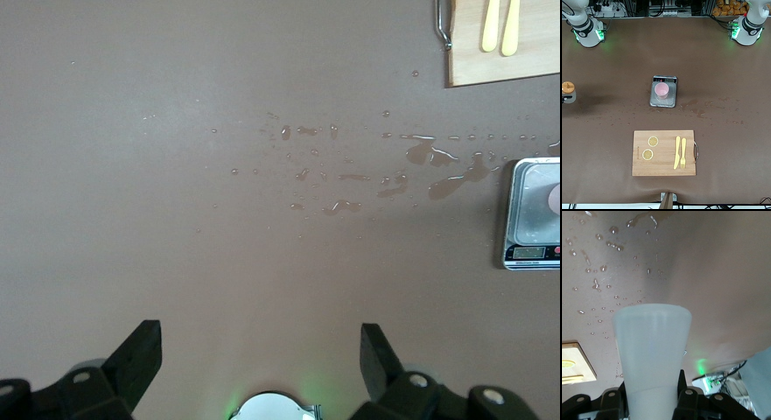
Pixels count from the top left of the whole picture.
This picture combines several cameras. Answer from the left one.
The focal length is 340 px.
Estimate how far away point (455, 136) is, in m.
0.59
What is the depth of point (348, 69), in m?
0.57
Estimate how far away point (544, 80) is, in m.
0.56
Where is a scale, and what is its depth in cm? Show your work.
Position in the image: (526, 219)
Edge pixels: (530, 158), (530, 269)
Apparent span = 269 - 158 = 111 px
Actual span ≈ 20.2 cm
Depth = focal length * actual span / apparent span = 340 * 20.2 / 111 = 61.9 cm
